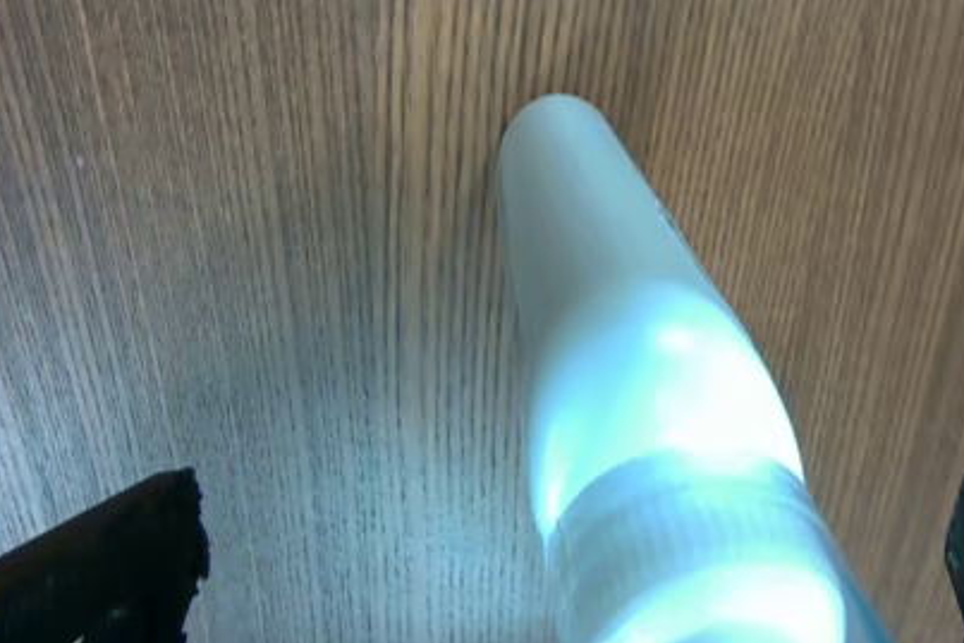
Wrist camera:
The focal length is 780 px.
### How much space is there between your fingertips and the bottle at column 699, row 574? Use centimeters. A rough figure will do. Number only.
3

